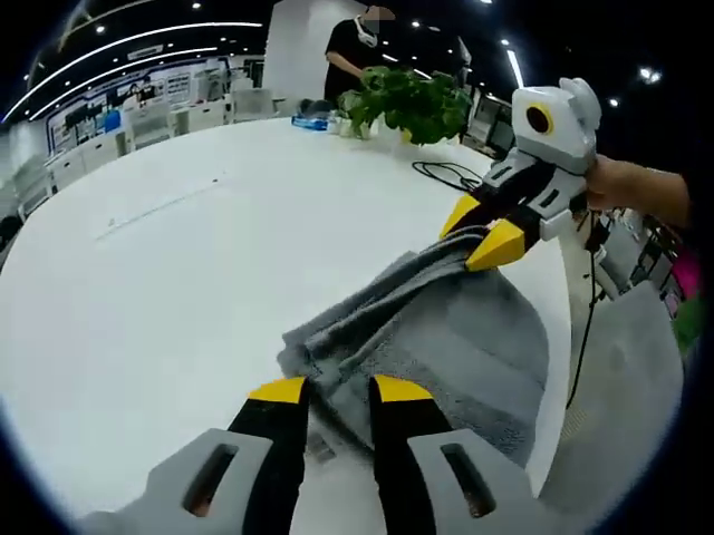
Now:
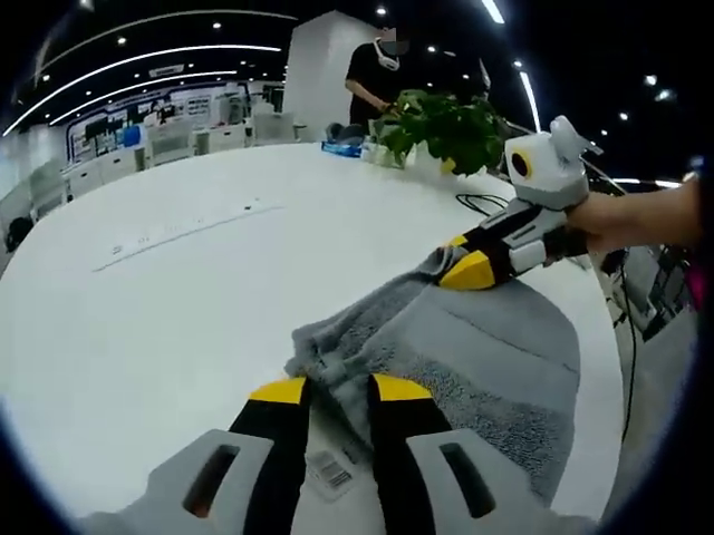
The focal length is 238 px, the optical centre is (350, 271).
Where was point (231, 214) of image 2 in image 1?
[203, 188]
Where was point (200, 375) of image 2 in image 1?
[174, 299]
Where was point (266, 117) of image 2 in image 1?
[244, 93]
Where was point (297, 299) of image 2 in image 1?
[245, 246]
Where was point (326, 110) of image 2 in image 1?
[304, 83]
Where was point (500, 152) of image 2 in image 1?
[459, 122]
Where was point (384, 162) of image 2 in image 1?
[349, 134]
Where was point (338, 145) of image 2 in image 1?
[307, 119]
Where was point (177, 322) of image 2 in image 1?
[161, 268]
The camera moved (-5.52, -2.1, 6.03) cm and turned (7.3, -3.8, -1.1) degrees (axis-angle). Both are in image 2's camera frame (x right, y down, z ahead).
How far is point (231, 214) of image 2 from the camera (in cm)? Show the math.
In image 1: (203, 188)
Lens distortion: too large to triangulate
Depth by eye ≈ 29.8 cm
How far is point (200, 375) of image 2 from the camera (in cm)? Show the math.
In image 1: (174, 299)
Lens distortion: too large to triangulate
Depth by eye ≈ 11.9 cm
